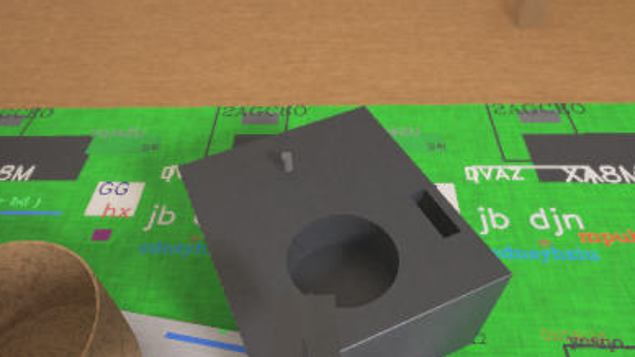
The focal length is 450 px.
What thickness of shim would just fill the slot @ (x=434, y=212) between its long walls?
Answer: 10 millimeters
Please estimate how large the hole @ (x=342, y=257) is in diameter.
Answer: 53 millimeters
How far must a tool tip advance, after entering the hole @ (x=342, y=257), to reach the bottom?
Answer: 26 millimeters
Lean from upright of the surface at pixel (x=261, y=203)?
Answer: 90 degrees
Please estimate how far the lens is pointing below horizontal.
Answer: 46 degrees
